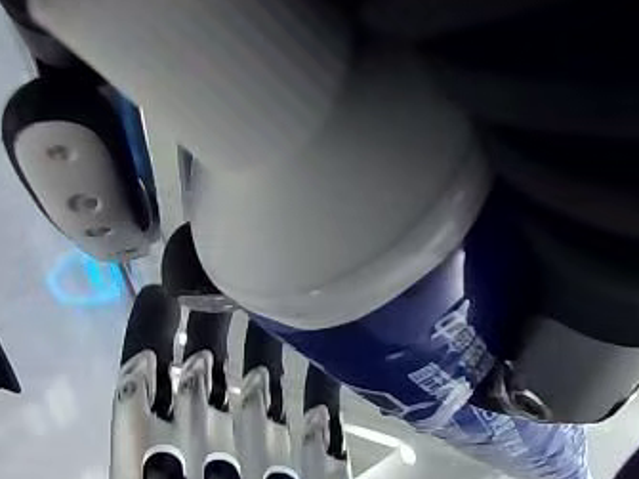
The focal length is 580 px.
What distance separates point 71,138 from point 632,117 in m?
0.074

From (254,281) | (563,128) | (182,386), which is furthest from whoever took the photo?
(182,386)

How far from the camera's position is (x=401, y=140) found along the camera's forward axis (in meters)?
0.068

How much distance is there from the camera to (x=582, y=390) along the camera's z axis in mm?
92

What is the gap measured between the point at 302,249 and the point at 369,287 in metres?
0.010

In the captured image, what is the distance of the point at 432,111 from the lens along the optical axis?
2.60 inches

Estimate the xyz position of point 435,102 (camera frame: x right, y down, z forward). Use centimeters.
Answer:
(1.3, -1.5, 6.5)

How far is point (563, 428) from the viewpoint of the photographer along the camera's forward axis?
13.8 cm

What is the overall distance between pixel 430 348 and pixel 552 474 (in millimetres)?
99

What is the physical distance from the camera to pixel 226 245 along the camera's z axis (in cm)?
8.1

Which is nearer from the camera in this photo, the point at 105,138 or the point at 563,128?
the point at 563,128

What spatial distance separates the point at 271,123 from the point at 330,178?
10 millimetres

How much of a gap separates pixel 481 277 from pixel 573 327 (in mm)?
16

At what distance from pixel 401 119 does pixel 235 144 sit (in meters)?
0.019

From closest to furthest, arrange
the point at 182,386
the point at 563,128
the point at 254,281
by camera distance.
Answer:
1. the point at 563,128
2. the point at 254,281
3. the point at 182,386

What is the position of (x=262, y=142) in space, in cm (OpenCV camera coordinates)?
(-0.7, -1.1, 6.9)

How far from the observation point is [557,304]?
0.275 feet

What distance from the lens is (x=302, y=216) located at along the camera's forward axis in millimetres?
75

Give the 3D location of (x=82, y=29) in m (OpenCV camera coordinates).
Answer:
(-0.024, -0.021, 0.062)

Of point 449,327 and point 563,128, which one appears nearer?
point 563,128

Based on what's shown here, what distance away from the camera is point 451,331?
0.304 ft

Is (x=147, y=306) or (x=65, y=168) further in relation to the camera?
(x=147, y=306)

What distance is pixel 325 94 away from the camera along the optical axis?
67 mm
